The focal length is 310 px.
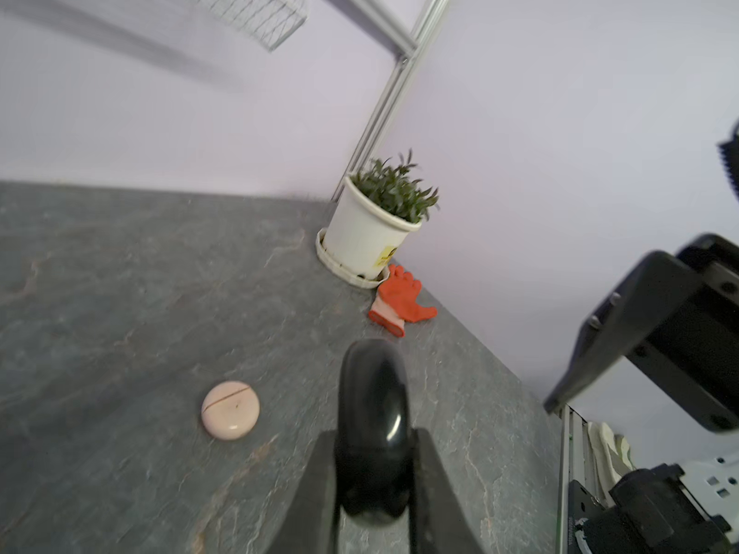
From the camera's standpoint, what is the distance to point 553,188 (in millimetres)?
642

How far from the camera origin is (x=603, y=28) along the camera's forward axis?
56.4cm

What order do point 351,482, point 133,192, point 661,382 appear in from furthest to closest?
point 133,192, point 661,382, point 351,482

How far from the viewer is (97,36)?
36.4cm

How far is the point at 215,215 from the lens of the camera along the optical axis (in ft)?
1.70

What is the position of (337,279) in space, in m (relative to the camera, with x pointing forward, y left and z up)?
(0.572, 0.058, -0.004)

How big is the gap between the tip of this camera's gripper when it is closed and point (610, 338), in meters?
0.11

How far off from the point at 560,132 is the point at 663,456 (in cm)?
63.2

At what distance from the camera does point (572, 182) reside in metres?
0.62

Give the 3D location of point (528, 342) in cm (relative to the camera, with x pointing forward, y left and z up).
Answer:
(71.2, -36.1, -13.9)

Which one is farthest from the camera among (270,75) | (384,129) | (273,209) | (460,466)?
(384,129)

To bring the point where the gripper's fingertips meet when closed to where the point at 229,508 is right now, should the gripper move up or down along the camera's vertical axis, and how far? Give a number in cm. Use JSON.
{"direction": "down", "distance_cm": 12.0}

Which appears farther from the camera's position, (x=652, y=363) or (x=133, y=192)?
(x=133, y=192)

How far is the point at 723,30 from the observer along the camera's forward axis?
1.607 feet

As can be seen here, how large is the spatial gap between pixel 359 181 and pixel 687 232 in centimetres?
58.2

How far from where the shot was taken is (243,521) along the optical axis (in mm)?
244

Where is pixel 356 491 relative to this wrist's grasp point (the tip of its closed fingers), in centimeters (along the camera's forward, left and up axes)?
(-2.0, 0.2, 0.2)

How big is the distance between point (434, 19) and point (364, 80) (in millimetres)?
197

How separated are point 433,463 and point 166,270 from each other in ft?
1.34

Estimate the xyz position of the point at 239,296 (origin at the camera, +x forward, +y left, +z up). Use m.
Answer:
(0.415, 0.173, -0.024)

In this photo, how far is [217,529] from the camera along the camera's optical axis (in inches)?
9.16

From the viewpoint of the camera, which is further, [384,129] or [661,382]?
[384,129]

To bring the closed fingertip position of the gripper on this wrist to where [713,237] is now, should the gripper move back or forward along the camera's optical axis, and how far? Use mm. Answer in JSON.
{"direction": "forward", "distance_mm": 43}

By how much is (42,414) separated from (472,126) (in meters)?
0.79

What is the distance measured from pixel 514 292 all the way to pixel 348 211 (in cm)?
42.4

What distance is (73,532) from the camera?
0.20m

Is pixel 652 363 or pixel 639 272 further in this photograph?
pixel 652 363
